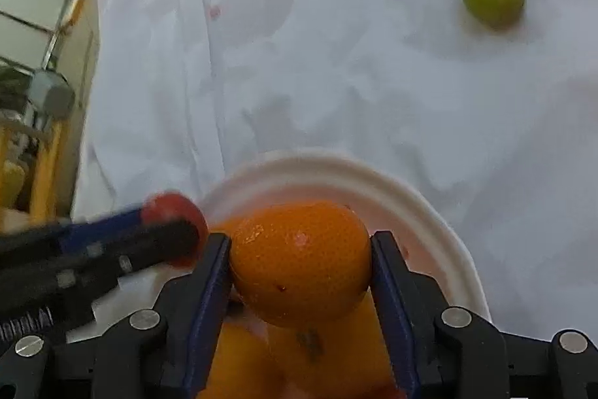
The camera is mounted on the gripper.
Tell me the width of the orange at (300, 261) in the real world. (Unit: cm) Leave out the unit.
3.9

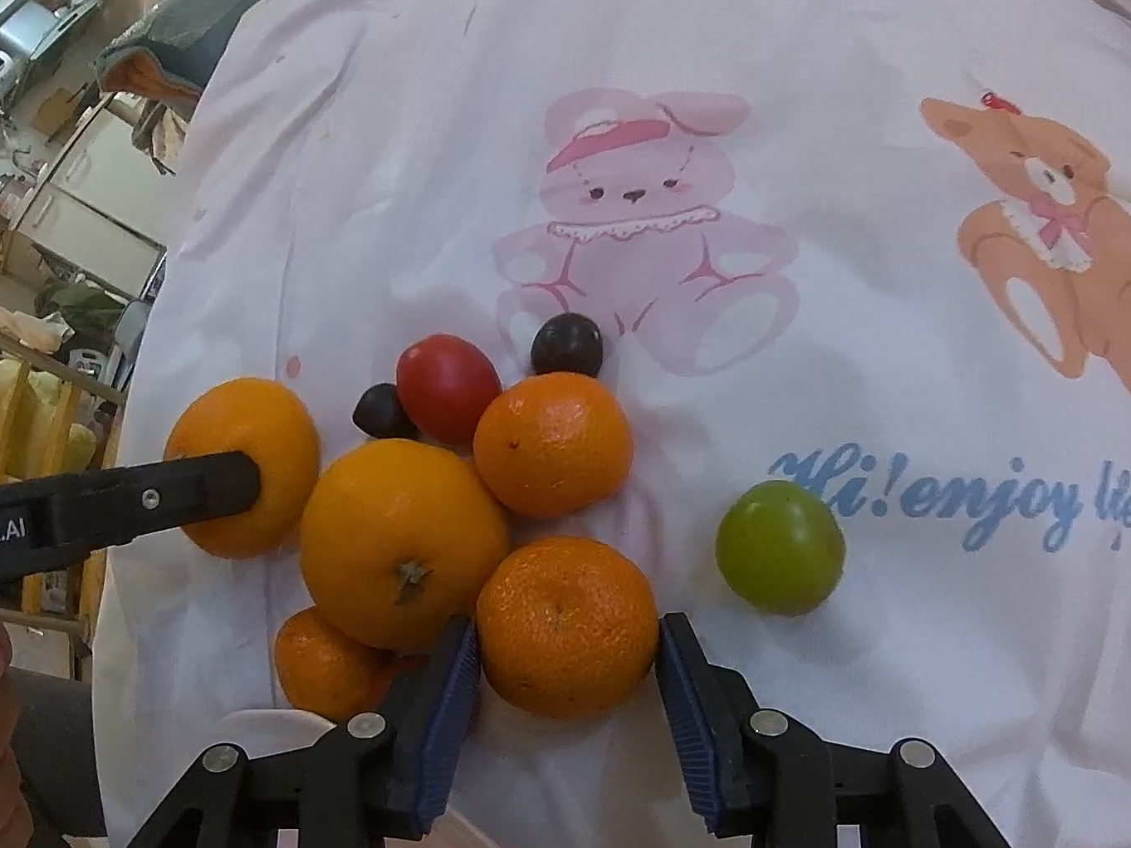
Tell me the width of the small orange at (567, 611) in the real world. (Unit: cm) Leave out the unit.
4.0

